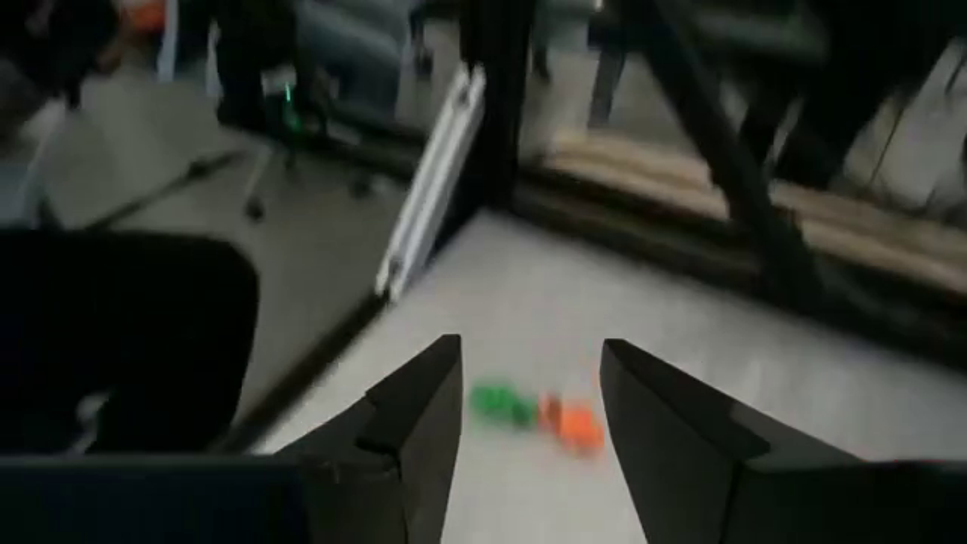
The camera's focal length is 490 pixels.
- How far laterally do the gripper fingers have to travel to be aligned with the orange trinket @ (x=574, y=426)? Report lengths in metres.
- Right by 0.032 metres
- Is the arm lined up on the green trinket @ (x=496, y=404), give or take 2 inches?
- No
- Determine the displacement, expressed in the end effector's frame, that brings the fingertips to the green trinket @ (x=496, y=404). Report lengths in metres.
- Left by 0.005 metres; down by 0.089 metres; forward by 0.108 metres
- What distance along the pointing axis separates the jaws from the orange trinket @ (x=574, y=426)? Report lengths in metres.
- 0.096 metres
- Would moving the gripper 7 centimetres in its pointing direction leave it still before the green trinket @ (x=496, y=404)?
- Yes
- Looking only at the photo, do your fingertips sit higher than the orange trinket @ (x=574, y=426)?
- Yes
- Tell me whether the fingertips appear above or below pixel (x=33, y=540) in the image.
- Above
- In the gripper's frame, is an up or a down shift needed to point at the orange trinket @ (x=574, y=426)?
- Down
